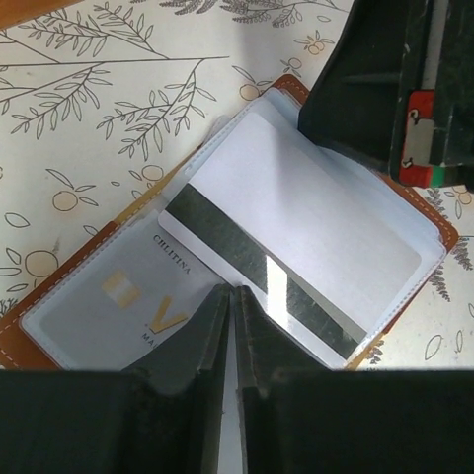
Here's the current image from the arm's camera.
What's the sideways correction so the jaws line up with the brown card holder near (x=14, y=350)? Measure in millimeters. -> Left: 72 mm
